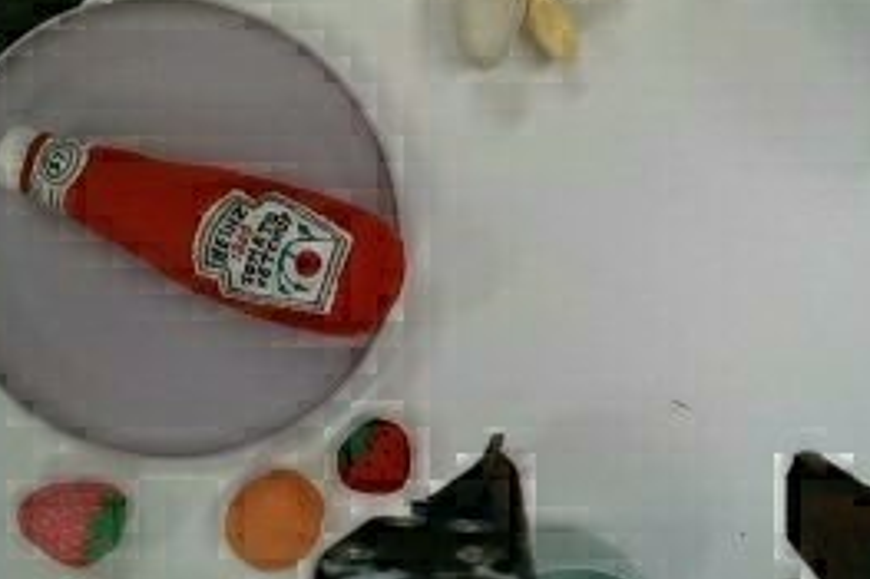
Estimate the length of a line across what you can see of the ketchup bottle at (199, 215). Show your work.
Real span ≈ 6.1 cm
Endpoints: (180, 282), (213, 167)
Span in the image = sqrt((213 - 180)^2 + (282 - 167)^2) = 120 px
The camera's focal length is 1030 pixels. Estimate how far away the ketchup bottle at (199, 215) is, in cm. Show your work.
Depth = focal length * real span / span in the image = 1030 * 6.1 / 120 = 52.4 cm
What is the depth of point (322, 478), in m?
0.57
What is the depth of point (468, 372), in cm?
57.2
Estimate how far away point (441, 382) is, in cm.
57.1
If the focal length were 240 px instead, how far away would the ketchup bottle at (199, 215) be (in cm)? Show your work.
Depth = focal length * real span / span in the image = 240 * 6.1 / 120 = 12.2 cm
